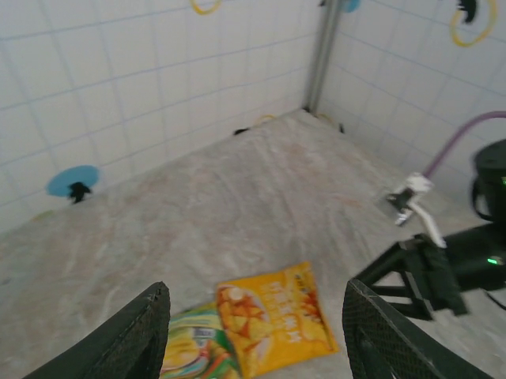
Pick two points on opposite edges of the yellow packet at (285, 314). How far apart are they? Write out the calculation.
True size ≈ 13.2 cm
Edge pixels: (226, 333), (318, 305)
Apparent size = √((318 − 226)² + (333 − 305)²) = 96 px
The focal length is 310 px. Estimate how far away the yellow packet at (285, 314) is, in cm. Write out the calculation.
Depth = focal length × true size ÷ apparent size = 310 × 13.2 ÷ 96 = 42.6 cm
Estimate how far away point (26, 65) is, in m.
0.41
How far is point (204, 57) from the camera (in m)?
0.59
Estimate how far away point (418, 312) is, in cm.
28.6
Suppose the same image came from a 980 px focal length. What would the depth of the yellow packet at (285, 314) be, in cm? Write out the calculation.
Depth = focal length × true size ÷ apparent size = 980 × 13.2 ÷ 96 = 134.8 cm
